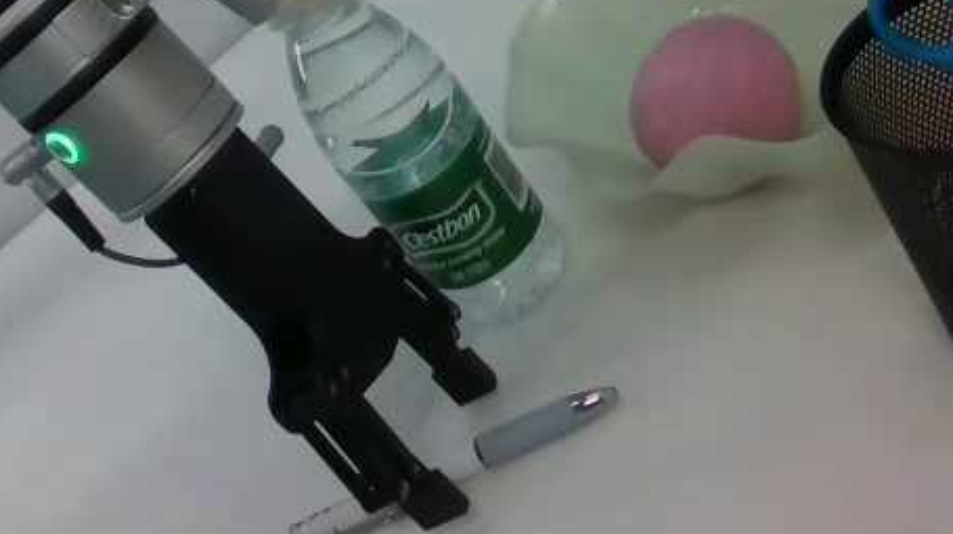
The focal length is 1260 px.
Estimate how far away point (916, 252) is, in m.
0.364
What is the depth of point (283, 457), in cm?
54.1
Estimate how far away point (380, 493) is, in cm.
42.0
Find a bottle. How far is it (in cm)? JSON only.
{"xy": [394, 124], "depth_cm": 47.8}
